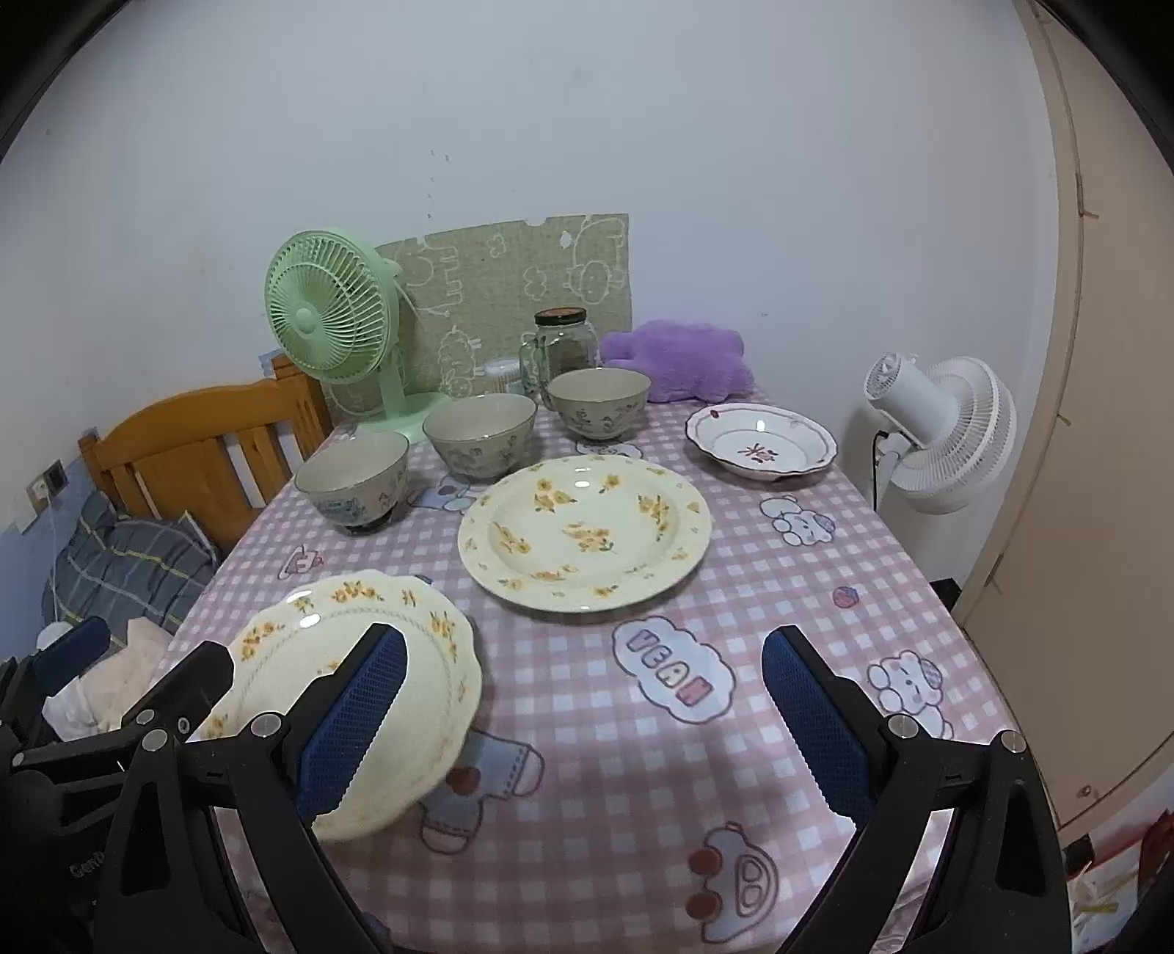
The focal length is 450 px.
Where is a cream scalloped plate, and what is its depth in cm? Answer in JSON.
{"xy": [572, 534], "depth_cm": 39.5}
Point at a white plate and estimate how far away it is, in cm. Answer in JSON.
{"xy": [760, 442], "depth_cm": 51.4}
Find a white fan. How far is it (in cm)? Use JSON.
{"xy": [952, 412], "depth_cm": 53.4}
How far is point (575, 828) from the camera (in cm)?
19.4
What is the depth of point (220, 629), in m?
0.312
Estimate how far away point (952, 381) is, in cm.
55.6
